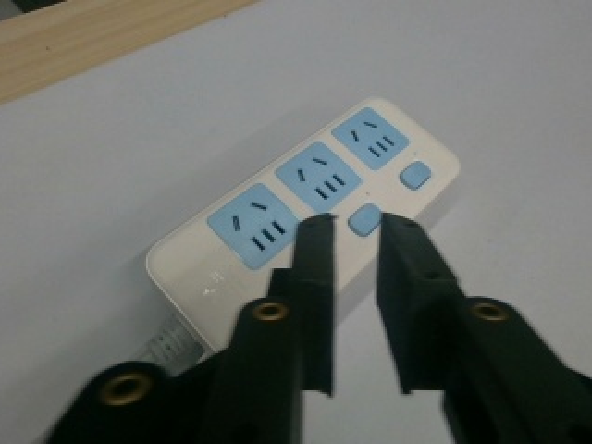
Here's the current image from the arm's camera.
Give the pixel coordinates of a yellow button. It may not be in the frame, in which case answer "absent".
absent
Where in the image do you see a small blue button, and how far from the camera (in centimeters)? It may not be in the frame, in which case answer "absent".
(365, 219), 19.6 cm
